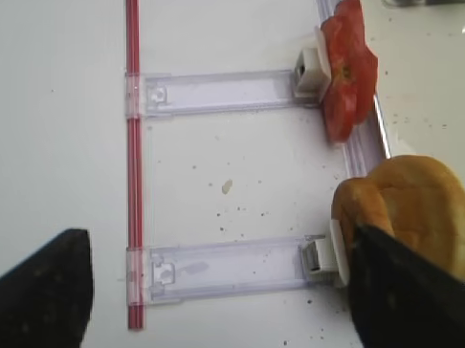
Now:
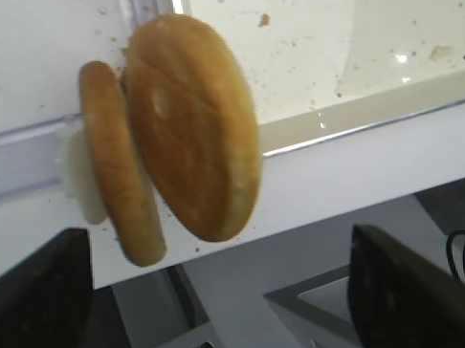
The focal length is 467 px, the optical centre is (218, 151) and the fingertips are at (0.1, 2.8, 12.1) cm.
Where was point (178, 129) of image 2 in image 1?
[406, 220]
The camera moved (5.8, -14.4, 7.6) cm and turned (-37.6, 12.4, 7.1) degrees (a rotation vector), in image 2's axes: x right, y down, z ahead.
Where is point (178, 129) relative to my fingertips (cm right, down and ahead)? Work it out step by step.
Match in image 1: (406, 220)
Lens distortion: small
With the camera's turn undone = (406, 220) rotated by (37.6, -12.4, -7.1) degrees = (298, -125)
Disparity in y = -125 − 129 = -254 px
Pixels from centre = -125 − 151 = -276 px
Depth = (focal length × move down − pixels from centre × move ahead) ÷ disparity = (467 × (-14.4) − (-276) × 7.6) ÷ (-254) = (-6724.8 − (-2097.6)) ÷ (-254) = -4627.2 ÷ (-254) = 18.2 cm
Right of the camera = (x − centre x) × depth ÷ focal length = (178 − 218) × 18.2 ÷ 467 = -1.6 cm
Down from the camera = (y − centre y) × depth ÷ focal length = (129 − 151) × 18.2 ÷ 467 = -0.9 cm
Offset = (right, down, depth) − fingertips = (-1.6, -0.9, 18.2) − (0.1, 2.8, 12.1) = (-1.7, -3.7, 6.1) cm
If I closed now, would that point be between the fingertips? no
